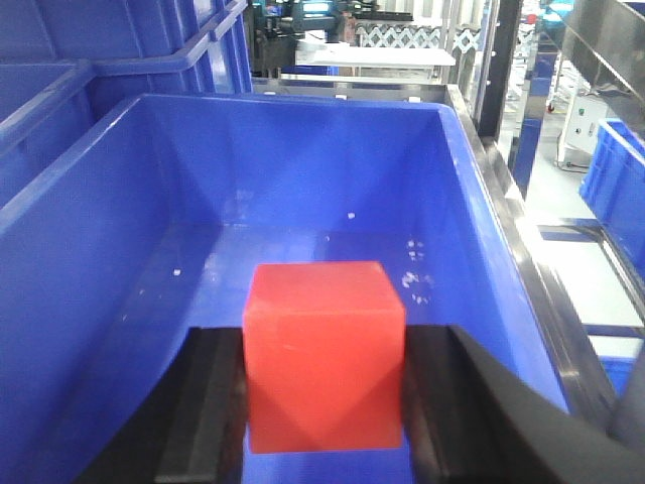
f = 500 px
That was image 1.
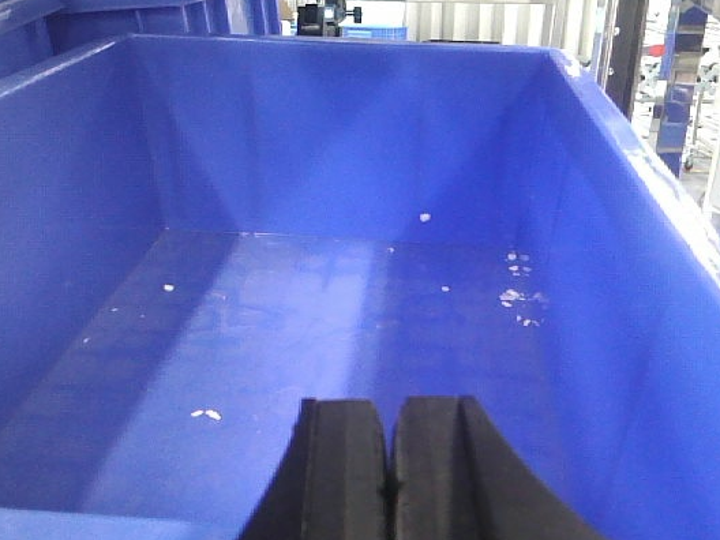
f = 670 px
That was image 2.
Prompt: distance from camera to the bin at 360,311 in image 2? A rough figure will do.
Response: About 19 inches

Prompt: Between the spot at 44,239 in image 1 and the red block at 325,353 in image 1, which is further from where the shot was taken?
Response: The spot at 44,239 in image 1

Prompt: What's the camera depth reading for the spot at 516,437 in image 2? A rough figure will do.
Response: About 15 inches

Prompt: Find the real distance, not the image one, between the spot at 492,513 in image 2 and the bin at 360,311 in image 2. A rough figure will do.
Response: About 16 inches

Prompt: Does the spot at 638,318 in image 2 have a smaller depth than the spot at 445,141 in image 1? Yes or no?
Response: Yes

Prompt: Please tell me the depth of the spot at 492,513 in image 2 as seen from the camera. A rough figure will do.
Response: About 3 inches

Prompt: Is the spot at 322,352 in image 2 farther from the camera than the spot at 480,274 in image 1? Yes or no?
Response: Yes

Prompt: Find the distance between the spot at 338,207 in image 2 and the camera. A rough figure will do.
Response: About 23 inches

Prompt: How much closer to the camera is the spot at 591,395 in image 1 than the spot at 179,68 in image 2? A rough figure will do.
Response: 4 inches

